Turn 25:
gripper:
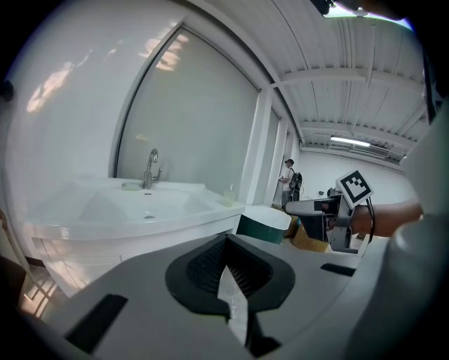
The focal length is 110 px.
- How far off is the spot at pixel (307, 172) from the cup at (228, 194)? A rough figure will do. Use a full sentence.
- The cup at (228, 194) and the spot at pixel (307, 172) are 4.4 m apart.
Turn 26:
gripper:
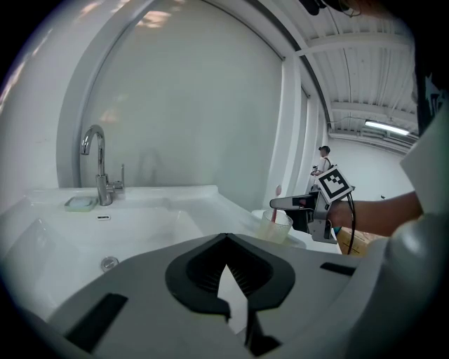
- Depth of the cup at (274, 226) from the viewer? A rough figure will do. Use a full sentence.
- Relative to the camera, the cup at (274, 226) sits at a depth of 0.2 m.
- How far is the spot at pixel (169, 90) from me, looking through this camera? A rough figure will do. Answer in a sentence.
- The distance between the camera and the spot at pixel (169, 90) comes out to 0.4 m.
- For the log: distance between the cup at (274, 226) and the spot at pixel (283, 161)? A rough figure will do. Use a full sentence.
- Going straight from the cup at (274, 226) to the spot at pixel (283, 161) covers 1.0 m.
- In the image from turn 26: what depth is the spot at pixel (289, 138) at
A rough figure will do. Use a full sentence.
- Measured from the camera, the spot at pixel (289, 138) is 1.0 m away.
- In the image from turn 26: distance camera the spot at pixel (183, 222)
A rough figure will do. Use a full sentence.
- The spot at pixel (183, 222) appears at a camera distance of 0.4 m.
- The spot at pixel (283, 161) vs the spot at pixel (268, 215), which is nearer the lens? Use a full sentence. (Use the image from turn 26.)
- Measured from the camera, the closer of the spot at pixel (283, 161) and the spot at pixel (268, 215) is the spot at pixel (268, 215).
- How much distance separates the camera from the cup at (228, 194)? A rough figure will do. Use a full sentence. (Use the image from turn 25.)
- The distance from the camera to the cup at (228, 194) is 0.7 m.
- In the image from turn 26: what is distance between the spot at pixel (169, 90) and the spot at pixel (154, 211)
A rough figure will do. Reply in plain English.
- Straight-line distance, the spot at pixel (169, 90) to the spot at pixel (154, 211): 0.6 m.
